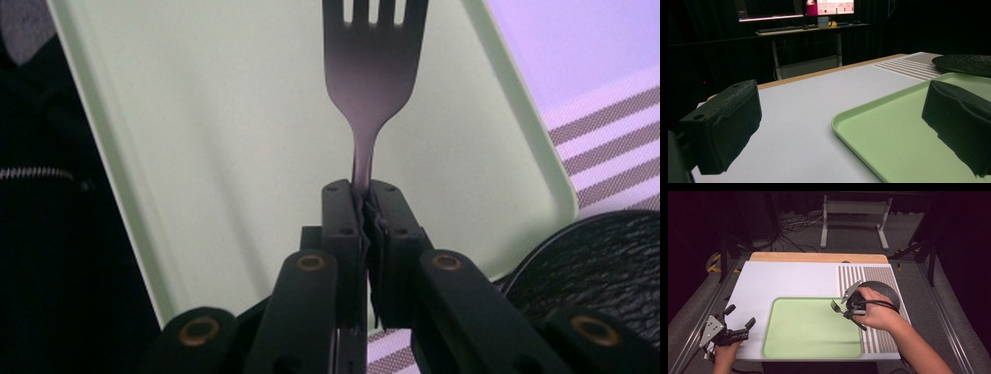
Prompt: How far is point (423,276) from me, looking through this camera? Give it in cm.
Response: 6.9 centimeters.

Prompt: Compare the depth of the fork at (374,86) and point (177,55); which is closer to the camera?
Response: The fork at (374,86).

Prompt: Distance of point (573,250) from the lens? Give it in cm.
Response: 20.5 centimeters.

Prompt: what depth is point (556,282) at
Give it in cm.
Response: 20.5 centimeters.

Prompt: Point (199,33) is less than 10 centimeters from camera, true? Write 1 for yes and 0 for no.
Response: 0

